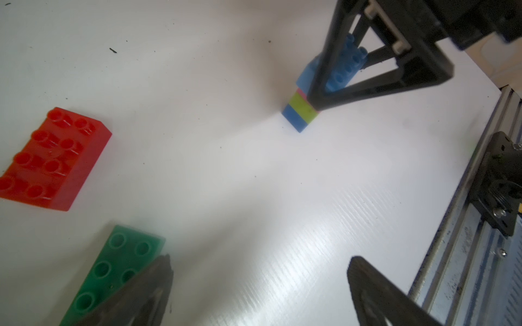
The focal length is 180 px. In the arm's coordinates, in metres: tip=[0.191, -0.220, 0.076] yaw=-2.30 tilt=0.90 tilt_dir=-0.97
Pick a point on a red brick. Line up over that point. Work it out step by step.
Red brick: at (53, 158)
Where the gripper would land: (237, 256)
Offset right in the picture ≈ -0.131 m
Offset up in the picture ≈ 0.058 m
Picture right, in the arm's axes = (cos(yaw), sin(yaw)) = (cos(-2.30), sin(-2.30)) = (-0.666, -0.746)
Picture up, in the arm's axes = (-sin(yaw), cos(yaw)) = (0.746, -0.666)
Move = offset right · picture right + offset up · picture up = -0.131 · (-0.666, -0.746) + 0.058 · (0.746, -0.666) = (0.131, 0.059) m
New position = tip + move = (0.191, -0.220) + (0.131, 0.059) = (0.322, -0.161) m
Distance to move = √(0.131² + 0.059²) = 0.144 m
Already lined up (within 0.02 m)? 0.144 ≥ 0.02, so no
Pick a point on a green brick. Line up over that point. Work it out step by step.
Green brick: at (113, 271)
Where the gripper would land: (237, 256)
Offset right in the picture ≈ -0.081 m
Offset up in the picture ≈ -0.005 m
Picture right, in the arm's axes = (cos(yaw), sin(yaw)) = (cos(-2.30), sin(-2.30)) = (-0.666, -0.746)
Picture up, in the arm's axes = (-sin(yaw), cos(yaw)) = (0.746, -0.666)
Move = offset right · picture right + offset up · picture up = -0.081 · (-0.666, -0.746) + (-0.005) · (0.746, -0.666) = (0.050, 0.064) m
New position = tip + move = (0.191, -0.220) + (0.050, 0.064) = (0.241, -0.156) m
Distance to move = √(0.050² + 0.064²) = 0.081 m
Already lined up (within 0.02 m)? 0.081 ≥ 0.02, so no
